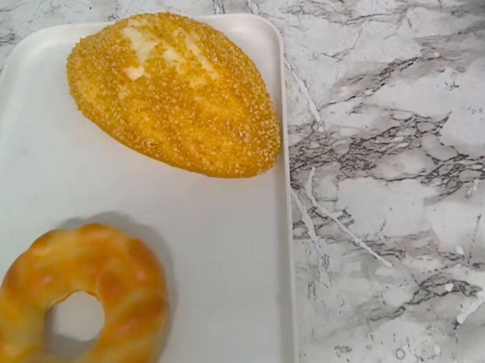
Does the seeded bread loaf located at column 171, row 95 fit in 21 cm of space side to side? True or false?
true
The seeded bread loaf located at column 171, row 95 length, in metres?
~0.155 m
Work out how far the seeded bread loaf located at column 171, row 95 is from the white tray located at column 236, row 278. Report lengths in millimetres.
~111 mm
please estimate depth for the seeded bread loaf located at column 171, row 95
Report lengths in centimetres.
~28.3 cm
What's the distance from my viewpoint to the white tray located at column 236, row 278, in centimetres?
~27.3 cm
